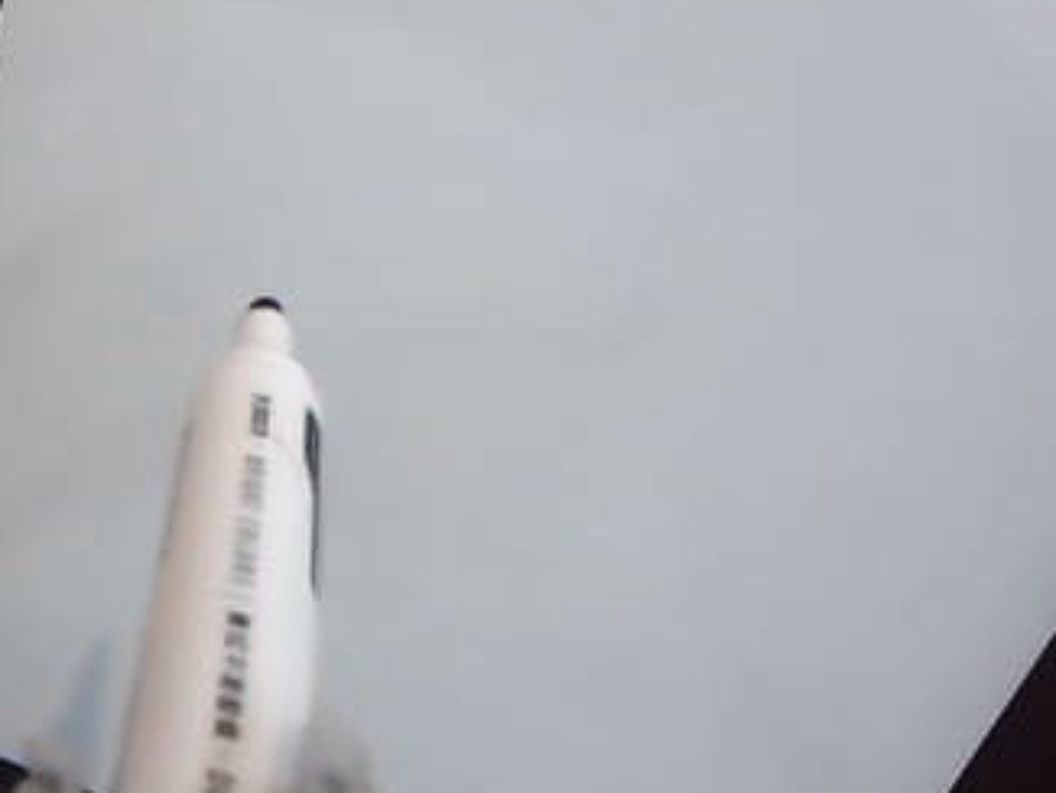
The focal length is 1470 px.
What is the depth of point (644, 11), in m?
0.28
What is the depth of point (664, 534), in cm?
32.5
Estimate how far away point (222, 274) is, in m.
0.32
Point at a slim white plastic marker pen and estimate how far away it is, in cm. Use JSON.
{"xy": [225, 674], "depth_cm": 10.6}
